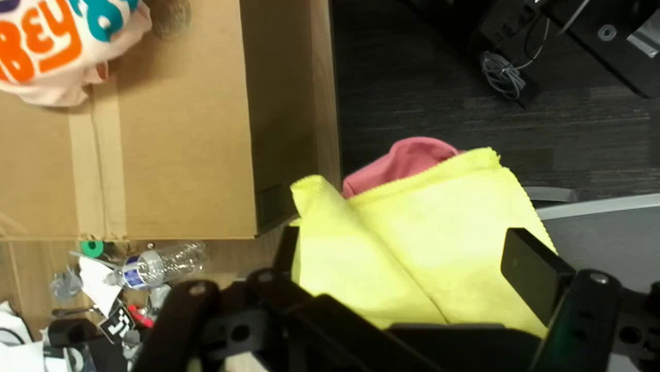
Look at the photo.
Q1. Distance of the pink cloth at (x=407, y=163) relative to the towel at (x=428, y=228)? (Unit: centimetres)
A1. Around 5.7 cm.

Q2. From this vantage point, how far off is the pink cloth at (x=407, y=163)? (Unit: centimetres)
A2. I'd estimate 26.6 cm.

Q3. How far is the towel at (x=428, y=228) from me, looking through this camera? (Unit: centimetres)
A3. Somewhere near 22.7 cm.

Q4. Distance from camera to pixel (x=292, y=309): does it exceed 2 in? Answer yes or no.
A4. Yes.

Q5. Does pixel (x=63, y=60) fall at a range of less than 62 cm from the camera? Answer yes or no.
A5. Yes.

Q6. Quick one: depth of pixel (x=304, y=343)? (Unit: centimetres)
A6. Estimated at 9.0 cm.

